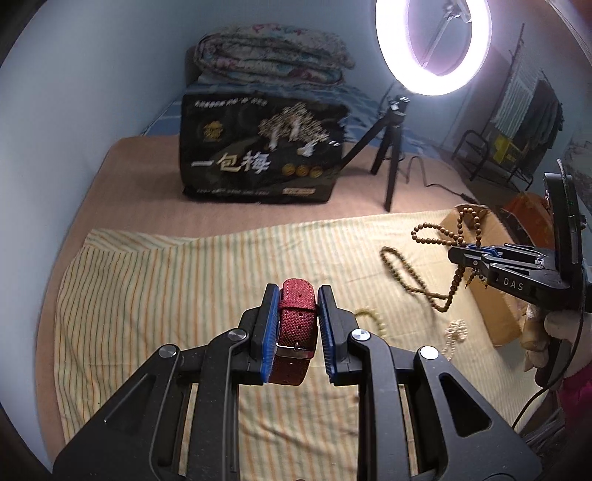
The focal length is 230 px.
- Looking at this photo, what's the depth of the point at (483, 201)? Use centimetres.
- about 129.5 cm
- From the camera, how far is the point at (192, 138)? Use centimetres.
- about 26.2 cm
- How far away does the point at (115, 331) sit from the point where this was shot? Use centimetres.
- about 16.5 cm
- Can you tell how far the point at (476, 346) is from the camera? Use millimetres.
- about 227 mm
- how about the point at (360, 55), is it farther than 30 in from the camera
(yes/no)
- yes
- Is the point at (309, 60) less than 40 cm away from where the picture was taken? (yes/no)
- no
